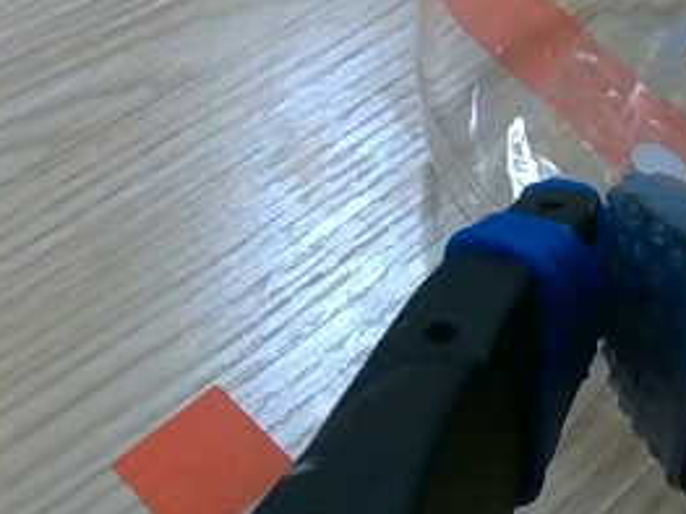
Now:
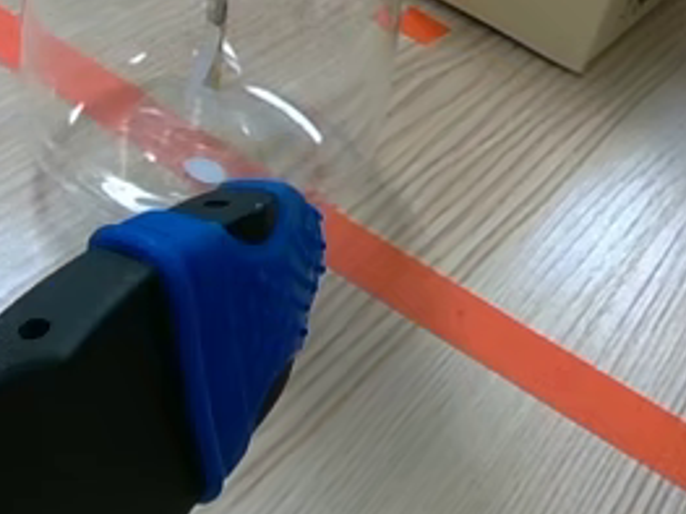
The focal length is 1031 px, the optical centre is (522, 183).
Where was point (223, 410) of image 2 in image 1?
on the gripper
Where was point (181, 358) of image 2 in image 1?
on the gripper
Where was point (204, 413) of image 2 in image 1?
on the gripper
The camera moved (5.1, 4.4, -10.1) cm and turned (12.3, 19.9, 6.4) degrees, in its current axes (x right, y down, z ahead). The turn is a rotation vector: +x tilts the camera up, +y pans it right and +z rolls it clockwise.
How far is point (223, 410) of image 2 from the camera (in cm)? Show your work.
Same point in image 1: it moves with the camera, so can't triangulate
Estimated depth ≈ 10.7 cm
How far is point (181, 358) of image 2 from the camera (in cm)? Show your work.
Same point in image 1: it moves with the camera, so can't triangulate
Estimated depth ≈ 10.1 cm
